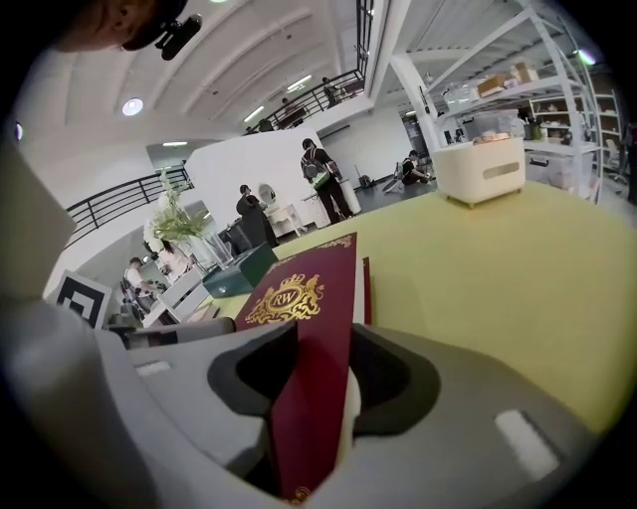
**Estimate the true distance between the spot at pixel <398, 346> and the spot at pixel <415, 288>.**
13.9cm

**Using depth, how far is the spot at pixel <289, 328> from the spot at pixel <246, 183>?**
About 409.5cm apart.

**Estimate the real-world distance between the spot at pixel <292, 245> and the spot at pixel <313, 375>.**
51.5cm or so.

**hey which is further back, the spot at pixel <415, 288> or the spot at pixel <313, 375>**
The spot at pixel <415, 288> is deeper.

